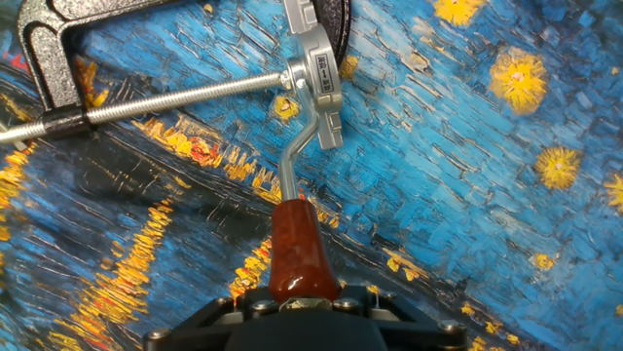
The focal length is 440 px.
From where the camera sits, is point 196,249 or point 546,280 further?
point 546,280

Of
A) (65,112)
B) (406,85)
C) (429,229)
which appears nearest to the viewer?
(65,112)

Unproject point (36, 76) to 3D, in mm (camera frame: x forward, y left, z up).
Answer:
(388, 245, 83)

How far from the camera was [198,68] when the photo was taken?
414 mm

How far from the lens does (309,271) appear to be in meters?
0.198

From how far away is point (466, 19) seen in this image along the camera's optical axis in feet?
1.424

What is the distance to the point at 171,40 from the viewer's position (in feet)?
1.339

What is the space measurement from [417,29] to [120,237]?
0.358 m

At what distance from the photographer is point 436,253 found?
48.4 centimetres

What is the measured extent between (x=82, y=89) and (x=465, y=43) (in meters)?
0.369

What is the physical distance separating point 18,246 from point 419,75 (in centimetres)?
42.8

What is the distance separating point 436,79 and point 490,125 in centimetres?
7.7

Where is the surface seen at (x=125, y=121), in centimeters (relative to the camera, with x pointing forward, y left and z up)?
(41.7, 17.9, 4.6)

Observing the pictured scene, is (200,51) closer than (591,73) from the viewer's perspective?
Yes

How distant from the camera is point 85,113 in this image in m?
0.394

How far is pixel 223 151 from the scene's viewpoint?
0.434 meters

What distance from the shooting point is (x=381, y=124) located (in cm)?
44.8

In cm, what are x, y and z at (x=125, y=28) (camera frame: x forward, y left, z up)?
(40.1, 17.2, 12.9)

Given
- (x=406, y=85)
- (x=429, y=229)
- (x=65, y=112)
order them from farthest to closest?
1. (x=429, y=229)
2. (x=406, y=85)
3. (x=65, y=112)

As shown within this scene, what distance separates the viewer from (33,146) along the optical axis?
0.412 m

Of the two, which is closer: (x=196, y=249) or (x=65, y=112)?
(x=65, y=112)

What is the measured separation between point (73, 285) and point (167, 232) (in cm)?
10.8

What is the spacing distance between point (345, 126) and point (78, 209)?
273 millimetres
